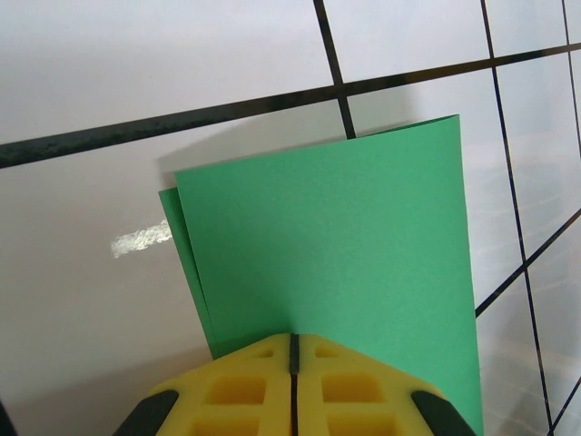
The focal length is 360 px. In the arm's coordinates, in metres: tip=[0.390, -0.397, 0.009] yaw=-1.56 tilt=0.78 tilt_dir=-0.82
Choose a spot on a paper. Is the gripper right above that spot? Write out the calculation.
Paper: at (336, 244)
Spot straight below the gripper: (287, 347)
Error right in the image ≈ 0.011 m
Error up in the image ≈ 0.028 m
Image right, in the arm's axes = (cos(yaw), sin(yaw)) = (cos(-1.56), sin(-1.56)) = (0.011, -1.000)
Image up, in the arm's axes = (-sin(yaw), cos(yaw)) = (1.000, 0.011)
Move = error right × image right + error up × image up = 0.011 × (0.011, -1.000) + 0.028 × (1.000, 0.011) = (0.028, -0.011) m
Target = tip + move = (0.390, -0.397) + (0.028, -0.011) = (0.418, -0.408) m
Distance to move = √(0.028² + (-0.011)²) = 0.030 m
Lined up (within 0.02 m)? 0.030 ≥ 0.02, so no
